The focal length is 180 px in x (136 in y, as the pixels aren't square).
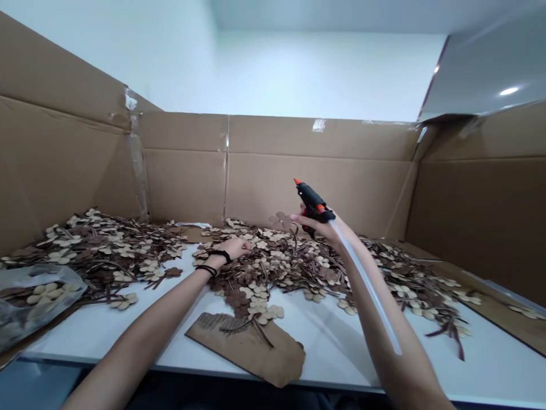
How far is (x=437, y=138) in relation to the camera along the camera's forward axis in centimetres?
70.2

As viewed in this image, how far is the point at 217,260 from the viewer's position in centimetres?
39.8

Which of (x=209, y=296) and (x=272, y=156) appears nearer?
(x=209, y=296)

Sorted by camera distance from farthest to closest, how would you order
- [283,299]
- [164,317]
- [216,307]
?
1. [283,299]
2. [216,307]
3. [164,317]

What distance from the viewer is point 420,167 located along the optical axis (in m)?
0.763

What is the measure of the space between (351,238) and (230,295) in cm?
30.2

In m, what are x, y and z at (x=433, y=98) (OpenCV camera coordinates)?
(1.438, -1.292, 1.808)

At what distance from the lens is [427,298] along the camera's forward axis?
453 millimetres

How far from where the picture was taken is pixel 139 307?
0.324 meters

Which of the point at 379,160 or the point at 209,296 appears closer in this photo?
the point at 209,296

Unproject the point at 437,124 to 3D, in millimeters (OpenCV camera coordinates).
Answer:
(556, -366, 684)

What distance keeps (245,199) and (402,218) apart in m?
0.683

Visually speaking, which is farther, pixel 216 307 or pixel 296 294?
pixel 296 294

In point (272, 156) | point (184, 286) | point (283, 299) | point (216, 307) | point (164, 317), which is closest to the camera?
point (164, 317)

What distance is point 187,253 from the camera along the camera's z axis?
1.797 feet

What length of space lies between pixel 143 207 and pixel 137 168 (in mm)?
219

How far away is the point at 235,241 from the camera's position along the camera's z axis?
0.482 metres

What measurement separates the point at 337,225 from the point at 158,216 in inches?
31.20

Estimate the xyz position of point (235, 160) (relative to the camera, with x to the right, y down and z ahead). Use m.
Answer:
(-0.152, -0.236, 0.700)

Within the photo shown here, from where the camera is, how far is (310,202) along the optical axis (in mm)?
313

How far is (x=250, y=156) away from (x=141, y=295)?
25.60 inches

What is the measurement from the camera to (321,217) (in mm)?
299

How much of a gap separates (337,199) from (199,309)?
68.4cm
